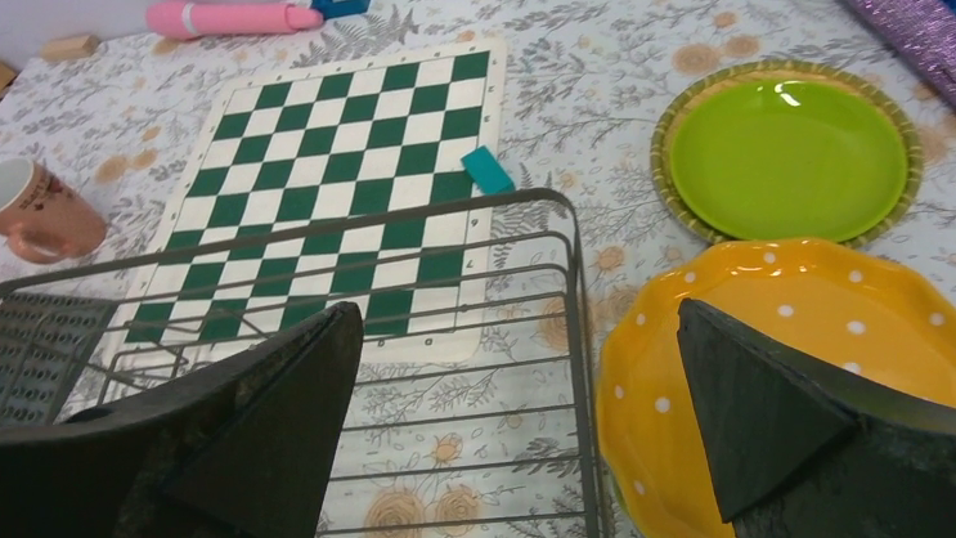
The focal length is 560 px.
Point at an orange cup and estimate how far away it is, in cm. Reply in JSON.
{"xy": [28, 207], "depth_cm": 46.7}
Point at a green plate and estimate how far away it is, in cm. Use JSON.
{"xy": [786, 149], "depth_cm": 39.8}
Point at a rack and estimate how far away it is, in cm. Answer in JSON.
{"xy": [468, 470], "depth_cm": 35.3}
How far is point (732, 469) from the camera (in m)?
0.112
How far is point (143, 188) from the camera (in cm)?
56.6
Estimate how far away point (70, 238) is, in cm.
50.8
